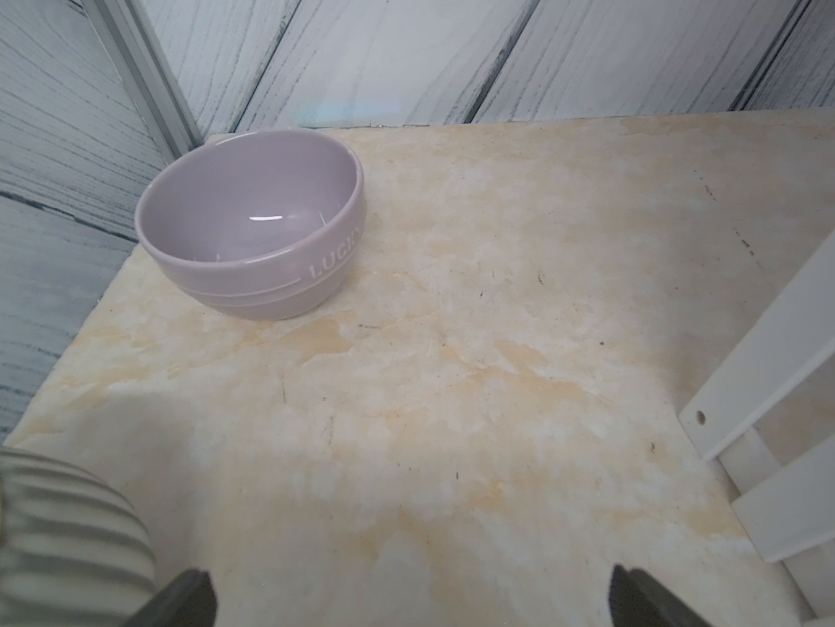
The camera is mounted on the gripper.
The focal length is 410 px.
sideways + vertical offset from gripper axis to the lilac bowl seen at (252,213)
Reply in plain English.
The gripper should go 9.1 cm left and 3.9 cm up.
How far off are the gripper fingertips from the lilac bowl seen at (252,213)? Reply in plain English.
The lilac bowl is 22.7 cm away.
